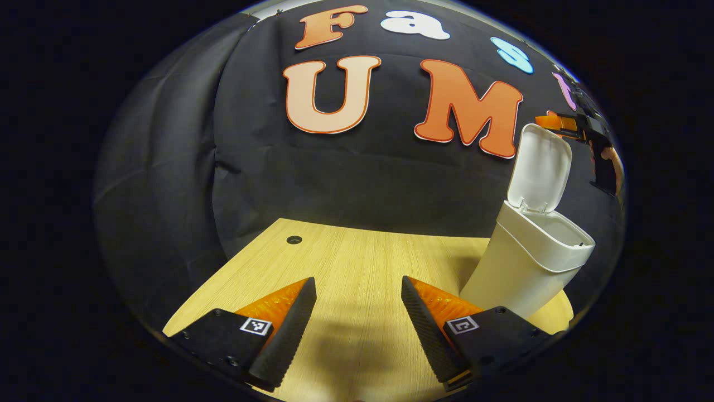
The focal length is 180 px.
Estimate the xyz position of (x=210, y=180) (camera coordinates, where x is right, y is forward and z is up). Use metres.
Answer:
(-0.558, 0.506, 0.108)

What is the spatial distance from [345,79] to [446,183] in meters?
0.470

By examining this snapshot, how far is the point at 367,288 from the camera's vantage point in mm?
421

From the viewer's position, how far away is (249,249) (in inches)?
20.82

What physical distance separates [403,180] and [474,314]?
0.499 metres

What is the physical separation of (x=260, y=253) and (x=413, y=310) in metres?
0.558

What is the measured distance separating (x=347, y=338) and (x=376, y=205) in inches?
17.97

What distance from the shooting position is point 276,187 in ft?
1.945

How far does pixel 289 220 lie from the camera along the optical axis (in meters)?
0.710

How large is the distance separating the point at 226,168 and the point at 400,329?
0.785 m

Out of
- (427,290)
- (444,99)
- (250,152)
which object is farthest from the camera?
(250,152)

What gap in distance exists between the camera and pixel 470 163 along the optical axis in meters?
0.462

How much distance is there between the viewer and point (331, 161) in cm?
52.7

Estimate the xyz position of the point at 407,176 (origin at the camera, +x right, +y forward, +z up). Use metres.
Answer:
(0.154, 0.523, 0.100)

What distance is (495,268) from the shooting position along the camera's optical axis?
246 mm

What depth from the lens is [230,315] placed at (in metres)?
0.061

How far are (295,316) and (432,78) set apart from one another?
592mm

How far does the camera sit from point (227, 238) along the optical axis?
0.599m

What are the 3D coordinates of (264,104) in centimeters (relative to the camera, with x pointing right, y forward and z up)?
(-29.6, 42.6, 36.4)

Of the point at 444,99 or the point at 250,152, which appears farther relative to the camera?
the point at 250,152

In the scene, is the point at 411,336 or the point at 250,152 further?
the point at 250,152

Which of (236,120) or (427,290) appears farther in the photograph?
(236,120)

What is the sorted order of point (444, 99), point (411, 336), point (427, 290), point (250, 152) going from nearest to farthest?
point (427, 290)
point (411, 336)
point (444, 99)
point (250, 152)
